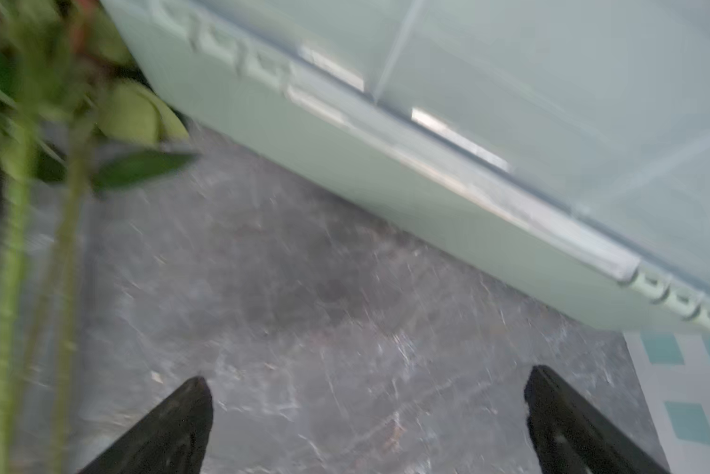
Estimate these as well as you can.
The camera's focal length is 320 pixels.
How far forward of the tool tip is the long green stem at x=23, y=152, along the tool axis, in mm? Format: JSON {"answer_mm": 83}
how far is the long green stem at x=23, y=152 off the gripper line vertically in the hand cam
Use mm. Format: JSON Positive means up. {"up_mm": 48}
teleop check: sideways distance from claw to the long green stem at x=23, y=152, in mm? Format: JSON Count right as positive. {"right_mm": -162}
